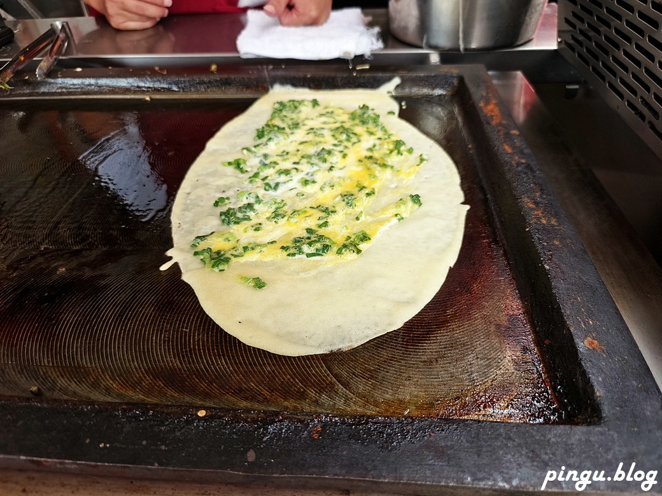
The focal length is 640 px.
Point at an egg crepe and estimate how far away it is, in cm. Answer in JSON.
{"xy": [316, 221], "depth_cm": 62.3}
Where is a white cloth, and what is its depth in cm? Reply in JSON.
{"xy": [309, 38], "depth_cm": 83.4}
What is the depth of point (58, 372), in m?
0.504
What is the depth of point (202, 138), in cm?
73.9
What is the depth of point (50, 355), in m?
0.515
